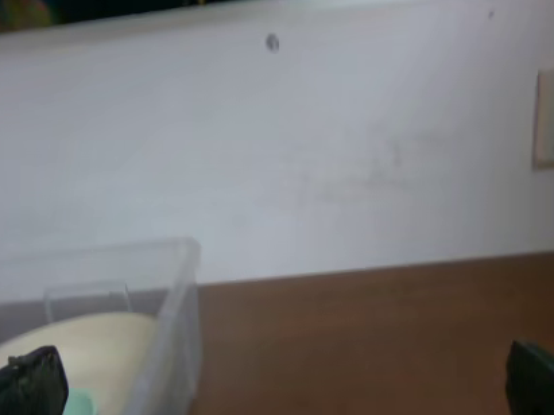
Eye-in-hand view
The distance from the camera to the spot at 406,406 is 39.1 centimeters.
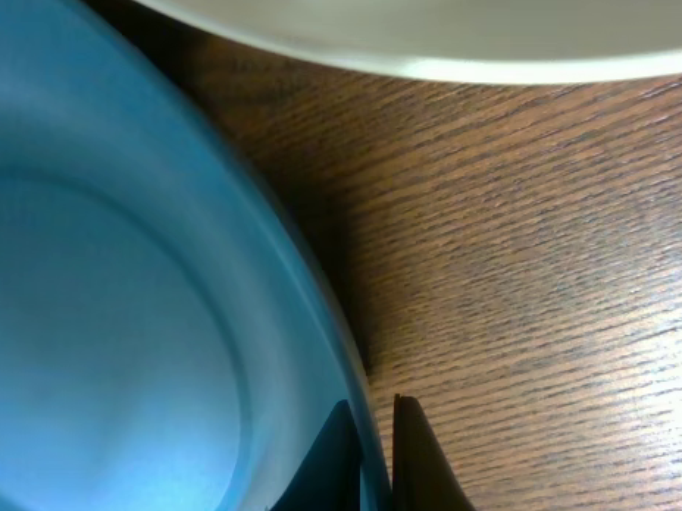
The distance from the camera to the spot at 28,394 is 13.6 centimeters.
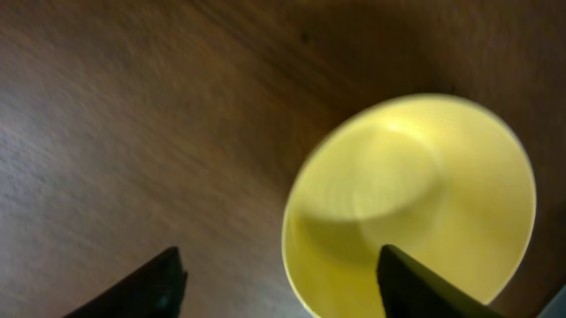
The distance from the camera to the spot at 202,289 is 17.6 centimeters.
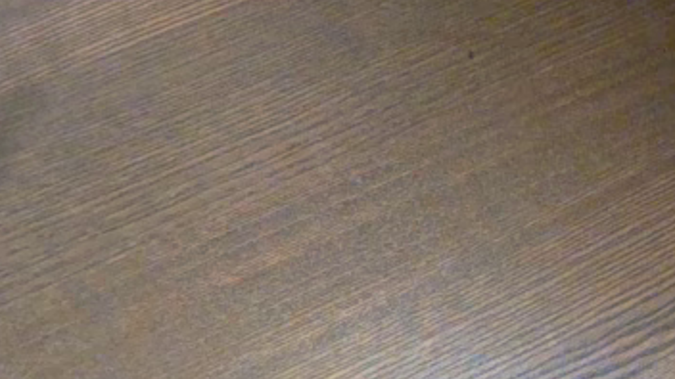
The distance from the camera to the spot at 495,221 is 34.0 centimeters.
